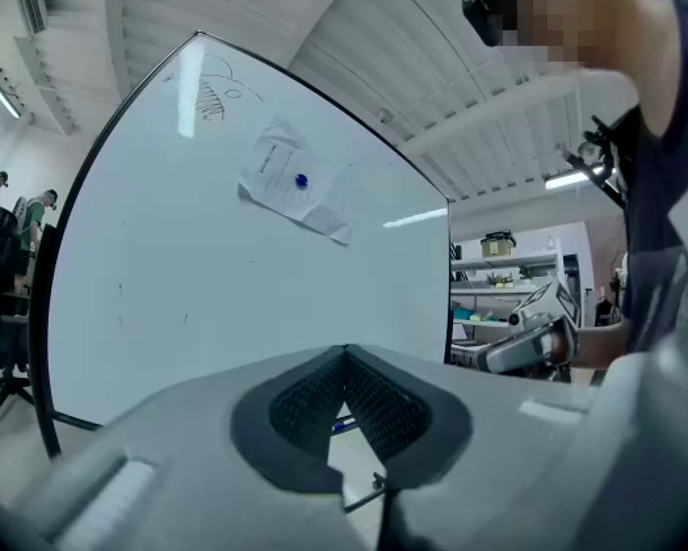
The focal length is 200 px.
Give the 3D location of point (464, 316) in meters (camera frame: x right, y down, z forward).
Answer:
(1.886, 0.685, 2.847)

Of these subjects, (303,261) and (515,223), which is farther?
(515,223)

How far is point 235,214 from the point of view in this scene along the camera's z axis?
1.100ft

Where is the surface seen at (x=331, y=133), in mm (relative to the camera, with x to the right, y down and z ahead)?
(-35, -388, 460)

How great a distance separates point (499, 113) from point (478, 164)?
79.2cm

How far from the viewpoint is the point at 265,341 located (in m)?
0.373

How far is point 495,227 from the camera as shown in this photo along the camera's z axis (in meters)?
2.488

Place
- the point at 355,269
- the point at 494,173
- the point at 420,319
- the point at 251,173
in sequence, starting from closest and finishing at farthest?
1. the point at 251,173
2. the point at 355,269
3. the point at 420,319
4. the point at 494,173

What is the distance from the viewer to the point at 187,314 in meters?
0.288

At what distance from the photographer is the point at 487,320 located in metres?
2.552

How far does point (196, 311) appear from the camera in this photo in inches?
11.71

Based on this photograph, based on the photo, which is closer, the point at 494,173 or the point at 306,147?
the point at 306,147

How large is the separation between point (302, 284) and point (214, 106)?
433 millimetres

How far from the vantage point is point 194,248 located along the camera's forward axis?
11.61 inches

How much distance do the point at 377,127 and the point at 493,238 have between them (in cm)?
227.1

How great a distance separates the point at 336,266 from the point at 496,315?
3327 mm

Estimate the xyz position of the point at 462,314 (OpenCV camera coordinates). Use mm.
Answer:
(1876, 646, 2870)

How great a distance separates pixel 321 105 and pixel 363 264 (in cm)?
46.8

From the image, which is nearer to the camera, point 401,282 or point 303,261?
point 303,261

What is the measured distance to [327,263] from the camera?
463mm

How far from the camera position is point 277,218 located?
387 millimetres

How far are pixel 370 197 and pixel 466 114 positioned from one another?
1658 mm

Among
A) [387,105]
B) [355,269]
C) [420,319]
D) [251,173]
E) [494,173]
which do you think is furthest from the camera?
[494,173]
